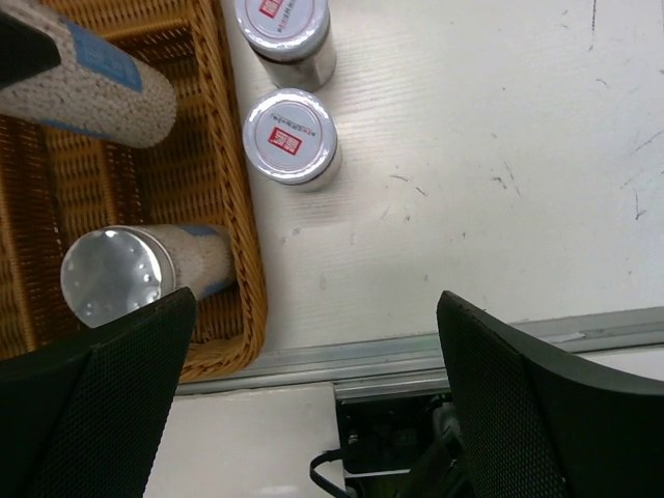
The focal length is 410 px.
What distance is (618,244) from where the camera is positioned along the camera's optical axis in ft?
1.145

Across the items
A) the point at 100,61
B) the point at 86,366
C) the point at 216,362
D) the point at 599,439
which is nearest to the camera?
the point at 599,439

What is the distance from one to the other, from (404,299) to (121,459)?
0.951ft

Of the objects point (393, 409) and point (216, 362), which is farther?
point (393, 409)

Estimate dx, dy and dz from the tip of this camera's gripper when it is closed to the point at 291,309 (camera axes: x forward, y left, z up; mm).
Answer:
(223, 31, -33)

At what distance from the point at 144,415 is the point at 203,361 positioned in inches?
8.55

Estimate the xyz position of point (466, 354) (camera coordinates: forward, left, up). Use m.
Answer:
(0.117, -0.039, -0.029)

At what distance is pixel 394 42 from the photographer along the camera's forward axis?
13.57 inches

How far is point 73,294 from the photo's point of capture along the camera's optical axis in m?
0.214

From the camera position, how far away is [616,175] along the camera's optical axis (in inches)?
13.54

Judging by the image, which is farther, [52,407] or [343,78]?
[343,78]

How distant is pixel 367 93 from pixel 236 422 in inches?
12.68

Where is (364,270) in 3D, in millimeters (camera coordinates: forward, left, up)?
(365, -29, -13)

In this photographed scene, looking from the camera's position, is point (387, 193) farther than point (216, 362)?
Yes

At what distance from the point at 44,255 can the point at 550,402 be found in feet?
1.309

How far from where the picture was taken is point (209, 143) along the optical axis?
357 mm

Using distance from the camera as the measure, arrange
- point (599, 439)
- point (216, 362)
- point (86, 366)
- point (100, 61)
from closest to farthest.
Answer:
1. point (599, 439)
2. point (86, 366)
3. point (100, 61)
4. point (216, 362)

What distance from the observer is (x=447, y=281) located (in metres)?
0.361

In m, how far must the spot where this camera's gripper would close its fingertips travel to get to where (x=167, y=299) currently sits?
0.051

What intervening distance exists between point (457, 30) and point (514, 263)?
20.5 centimetres

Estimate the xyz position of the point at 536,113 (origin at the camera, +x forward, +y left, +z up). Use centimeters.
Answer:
(34.3, -17.4, 12.1)

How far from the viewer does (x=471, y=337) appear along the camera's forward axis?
11.3 centimetres

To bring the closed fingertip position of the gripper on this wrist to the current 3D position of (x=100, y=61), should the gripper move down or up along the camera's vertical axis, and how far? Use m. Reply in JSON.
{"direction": "up", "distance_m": 0.125}

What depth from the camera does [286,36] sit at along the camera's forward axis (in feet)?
0.850

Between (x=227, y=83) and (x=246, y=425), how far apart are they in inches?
11.84

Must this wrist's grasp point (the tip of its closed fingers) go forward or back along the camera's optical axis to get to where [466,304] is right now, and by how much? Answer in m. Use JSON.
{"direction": "back", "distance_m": 0.021}

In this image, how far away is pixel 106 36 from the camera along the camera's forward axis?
0.297 m
